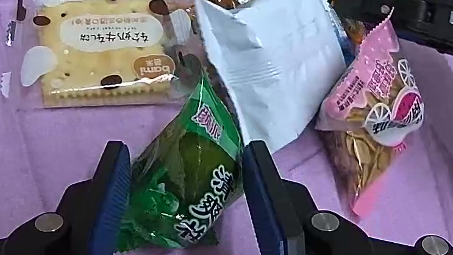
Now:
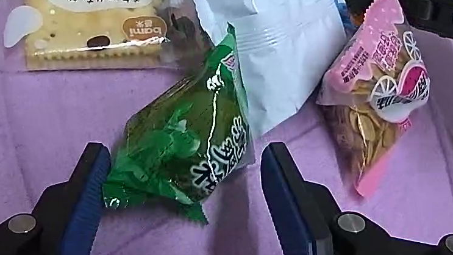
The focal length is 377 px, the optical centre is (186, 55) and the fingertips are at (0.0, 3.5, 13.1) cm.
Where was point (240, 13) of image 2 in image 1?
[245, 47]
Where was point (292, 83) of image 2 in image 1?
[293, 111]
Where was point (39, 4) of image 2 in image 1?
[53, 44]
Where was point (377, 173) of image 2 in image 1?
[372, 194]
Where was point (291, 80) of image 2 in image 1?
[291, 109]
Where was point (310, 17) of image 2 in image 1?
[310, 48]
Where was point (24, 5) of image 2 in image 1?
[39, 45]
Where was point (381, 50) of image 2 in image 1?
[376, 79]
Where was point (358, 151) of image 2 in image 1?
[354, 174]
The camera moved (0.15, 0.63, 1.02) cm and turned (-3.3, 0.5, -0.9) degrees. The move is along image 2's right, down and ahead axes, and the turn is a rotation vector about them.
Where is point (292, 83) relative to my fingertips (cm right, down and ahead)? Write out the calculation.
Same point in image 1: (293, 111)
Lens distortion: too large to triangulate
Depth by eye ≈ 14.5 cm
Right of the camera = (x − centre x) × depth / focal length = (292 − 186) × 14.5 / 377 = 4.1 cm
Down from the camera = (y − centre y) × depth / focal length = (83 − 55) × 14.5 / 377 = 1.1 cm
From the fingertips = (right, down, depth) − fingertips = (4.1, 1.1, 14.5) − (0.0, 3.5, 13.1) = (4.1, -2.4, 1.4) cm
Between the fingers? no
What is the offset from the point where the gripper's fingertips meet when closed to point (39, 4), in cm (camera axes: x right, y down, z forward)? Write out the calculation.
Same point in image 1: (53, 44)
Lens distortion: too large to triangulate
Depth by eye ≈ 14.7 cm
Right of the camera ≈ -6.1 cm
Down from the camera ≈ -2.1 cm
From the fingertips = (right, down, depth) − fingertips = (-6.1, -2.1, 14.7) − (0.0, 3.5, 13.1) = (-6.1, -5.6, 1.6) cm
Between the fingers? no
